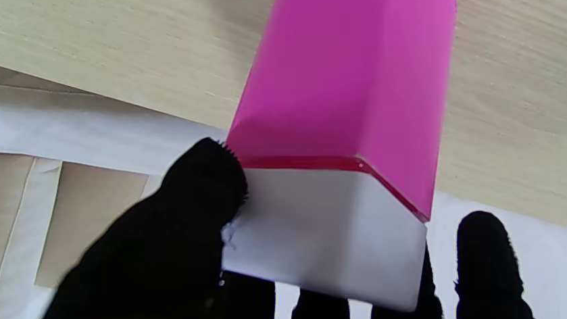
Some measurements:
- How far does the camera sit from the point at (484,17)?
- 17.9 cm.
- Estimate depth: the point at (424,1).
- 12.3 cm.
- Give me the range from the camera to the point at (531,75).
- 20.5 cm.
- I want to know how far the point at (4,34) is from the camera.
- 30.9 cm.
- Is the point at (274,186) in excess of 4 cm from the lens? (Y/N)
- Y.
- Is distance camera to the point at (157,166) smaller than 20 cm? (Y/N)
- N.
